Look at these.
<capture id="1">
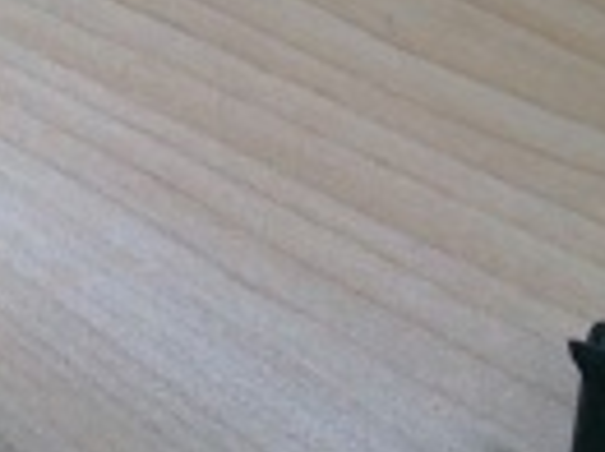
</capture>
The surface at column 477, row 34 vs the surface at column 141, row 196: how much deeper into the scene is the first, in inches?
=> 0.9 inches.
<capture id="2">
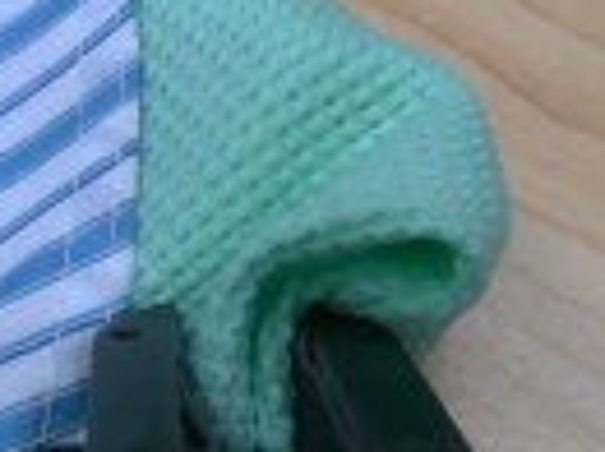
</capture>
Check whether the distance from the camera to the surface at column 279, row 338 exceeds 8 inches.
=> No.
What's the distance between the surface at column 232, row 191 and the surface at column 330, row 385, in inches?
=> 0.9 inches.
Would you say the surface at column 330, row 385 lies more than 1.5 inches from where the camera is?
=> Yes.
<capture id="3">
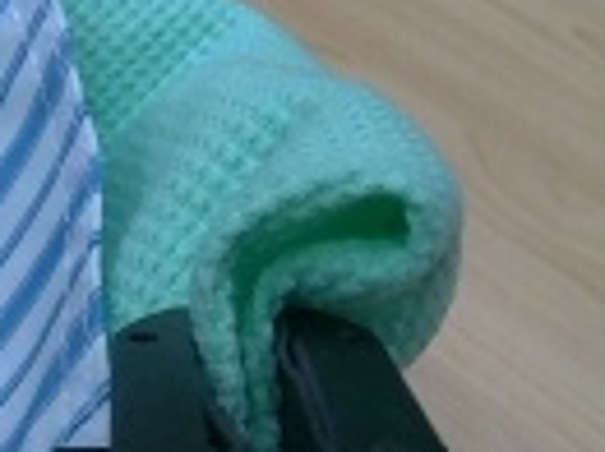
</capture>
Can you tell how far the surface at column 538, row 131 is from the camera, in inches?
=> 11.9 inches.
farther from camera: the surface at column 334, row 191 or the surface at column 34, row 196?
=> The surface at column 34, row 196.
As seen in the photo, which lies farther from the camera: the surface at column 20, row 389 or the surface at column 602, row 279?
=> The surface at column 602, row 279.
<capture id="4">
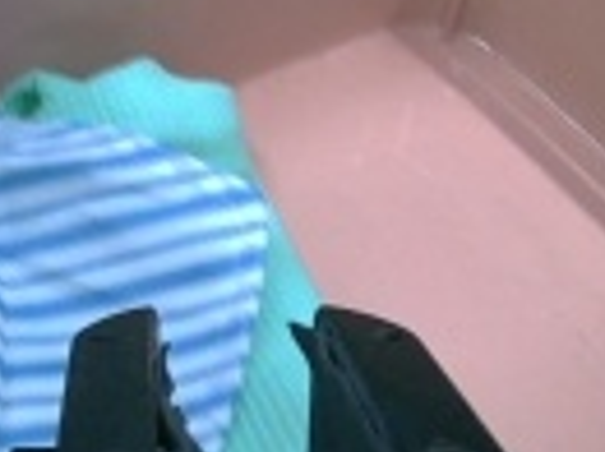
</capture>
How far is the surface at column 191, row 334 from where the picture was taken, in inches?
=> 8.6 inches.
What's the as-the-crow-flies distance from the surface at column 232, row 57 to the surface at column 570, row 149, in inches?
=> 4.1 inches.
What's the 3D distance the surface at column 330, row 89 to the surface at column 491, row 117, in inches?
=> 1.9 inches.
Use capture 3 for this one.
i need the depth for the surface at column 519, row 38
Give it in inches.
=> 13.0 inches.
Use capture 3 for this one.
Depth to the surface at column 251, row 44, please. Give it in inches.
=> 6.4 inches.
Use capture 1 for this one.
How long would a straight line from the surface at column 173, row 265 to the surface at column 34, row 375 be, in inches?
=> 0.9 inches.
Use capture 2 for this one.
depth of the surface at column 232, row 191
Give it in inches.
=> 3.8 inches.
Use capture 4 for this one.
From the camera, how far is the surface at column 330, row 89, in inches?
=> 12.6 inches.
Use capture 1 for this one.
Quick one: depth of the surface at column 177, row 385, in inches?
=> 4.4 inches.
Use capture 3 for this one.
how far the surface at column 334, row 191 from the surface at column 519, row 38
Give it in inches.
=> 9.3 inches.
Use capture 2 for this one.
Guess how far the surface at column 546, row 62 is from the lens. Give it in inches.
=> 5.8 inches.
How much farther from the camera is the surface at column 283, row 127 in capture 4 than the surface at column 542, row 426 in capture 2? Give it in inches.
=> 7.4 inches.
